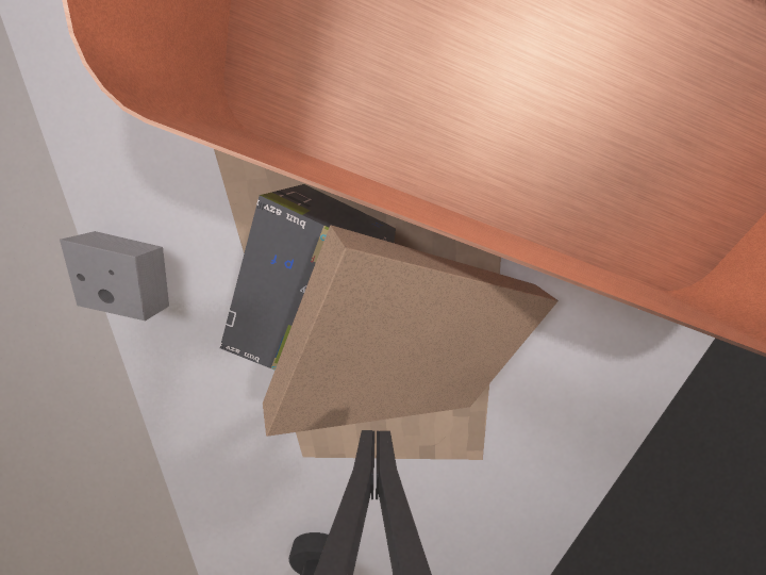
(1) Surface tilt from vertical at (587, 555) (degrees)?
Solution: Roughly 0 deg
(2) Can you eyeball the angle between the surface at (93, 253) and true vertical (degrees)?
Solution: Roughly 89 deg
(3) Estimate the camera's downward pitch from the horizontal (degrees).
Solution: Roughly 65 deg
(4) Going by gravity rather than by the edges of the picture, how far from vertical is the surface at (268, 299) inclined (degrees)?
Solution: Roughly 90 deg
